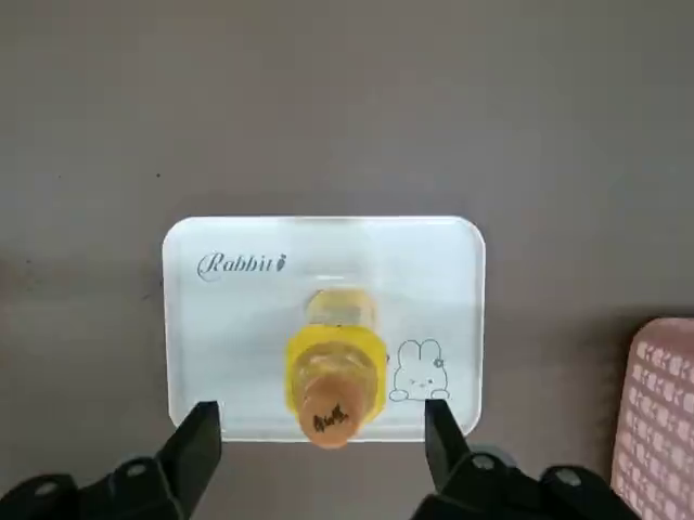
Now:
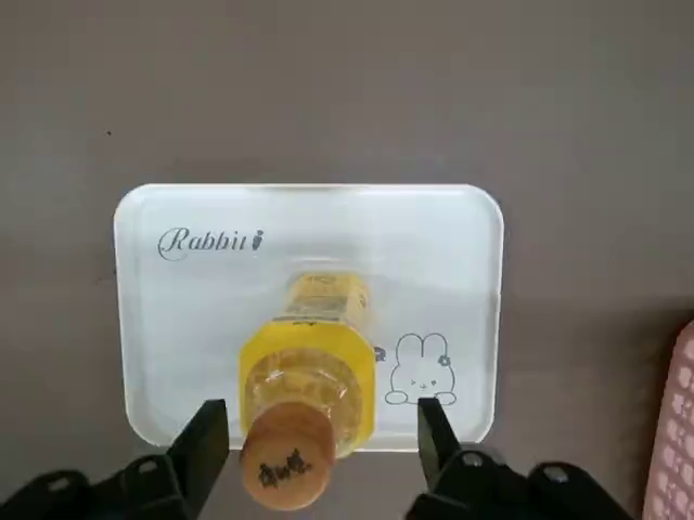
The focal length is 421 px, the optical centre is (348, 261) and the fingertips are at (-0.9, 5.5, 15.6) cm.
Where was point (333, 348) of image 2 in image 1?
[357, 343]
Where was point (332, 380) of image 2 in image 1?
[358, 365]
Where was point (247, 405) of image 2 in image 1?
[296, 382]
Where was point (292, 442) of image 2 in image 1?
[335, 399]
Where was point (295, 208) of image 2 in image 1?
[313, 236]
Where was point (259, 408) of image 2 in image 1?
[308, 381]
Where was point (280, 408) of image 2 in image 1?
[325, 379]
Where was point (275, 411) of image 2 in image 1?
[322, 380]
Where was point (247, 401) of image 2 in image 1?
[295, 379]
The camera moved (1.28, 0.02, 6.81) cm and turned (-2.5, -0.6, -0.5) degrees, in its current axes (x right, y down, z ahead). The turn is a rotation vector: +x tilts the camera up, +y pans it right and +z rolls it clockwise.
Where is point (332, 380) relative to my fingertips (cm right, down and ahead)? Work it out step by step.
Same point in image 1: (358, 365)
Lens distortion: small
Without the rotation = (358, 365) rotated by (2.5, 0.6, 0.5) degrees = (361, 346)
Parallax in y = 346 - 380 = -34 px
Pixels from centre = 346 - 261 = 85 px
Depth = (focal length * move down - pixels from centre * move ahead) / parallax = (421 * 0.02 - 85 * 6.81) / (-34) = (8.42 - 578.85) / (-34) = -570.43 / (-34) = 16.8 cm
Right of the camera = (x - centre x) * depth / focal length = (332 - 348) * 16.8 / 421 = -0.6 cm
Down from the camera = (y - centre y) * depth / focal length = (380 - 261) * 16.8 / 421 = 4.7 cm
From the fingertips = (right, down, depth) - fingertips = (-0.6, 4.7, 16.8) - (-0.9, 5.5, 15.6) = (0.3, -0.8, 1.2) cm
Between the fingers? maybe
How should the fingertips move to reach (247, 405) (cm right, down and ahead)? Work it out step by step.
Same point in image 1: (296, 382)
Lens distortion: small
Without the rotation = (296, 382) rotated by (2.5, 0.6, 0.5) degrees = (300, 362)
Parallax in x = 300 - 247 = 53 px
Pixels from centre = 300 - 348 = -48 px
Depth = (focal length * move right - pixels from centre * move ahead) / parallax = (421 * 1.28 - (-48) * 6.81) / 53 = (538.88 - (-326.88)) / 53 = 865.76 / 53 = 16.3 cm
Right of the camera = (x - centre x) * depth / focal length = (247 - 348) * 16.3 / 421 = -3.9 cm
Down from the camera = (y - centre y) * depth / focal length = (405 - 261) * 16.3 / 421 = 5.6 cm
From the fingertips = (right, down, depth) - fingertips = (-3.9, 5.6, 16.3) - (-0.9, 5.5, 15.6) = (-3.0, 0.1, 0.7) cm
Between the fingers? maybe
